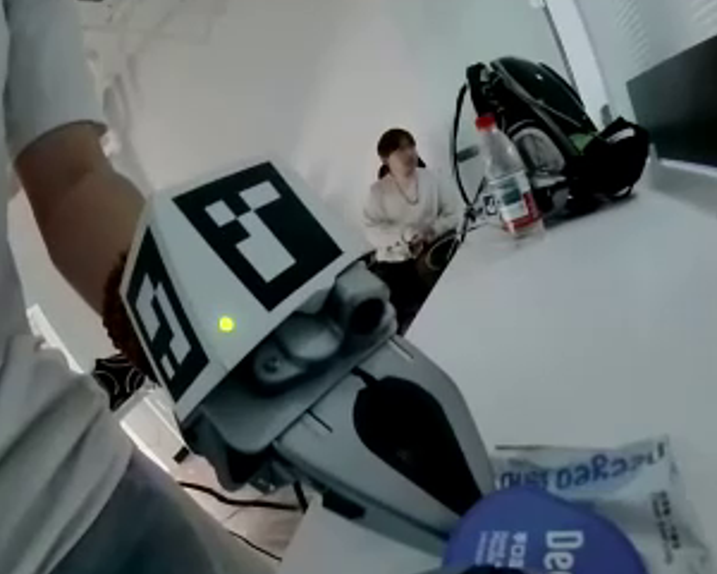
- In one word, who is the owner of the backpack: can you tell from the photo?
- Unknown
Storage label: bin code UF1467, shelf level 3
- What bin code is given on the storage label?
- The bin code is UF1467.
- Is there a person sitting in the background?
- Yes, there is.
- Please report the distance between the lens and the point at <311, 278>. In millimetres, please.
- The depth of the point at <311, 278> is 152 millimetres.
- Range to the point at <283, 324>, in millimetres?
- Looking through the camera, the point at <283, 324> is about 152 millimetres away.
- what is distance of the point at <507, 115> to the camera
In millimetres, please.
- From the look of it, the point at <507, 115> is 772 millimetres from the camera.
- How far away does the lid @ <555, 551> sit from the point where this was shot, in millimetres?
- Measured from the camera, the lid @ <555, 551> is 85 millimetres away.
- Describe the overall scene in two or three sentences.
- A grey device with black-and-white square markers is held over a white table in a bright room. On the table are a clear bottle, a dark backpack, a plastic packet and a blue item with white lettering. A person in a light top sits in the background near the wall.
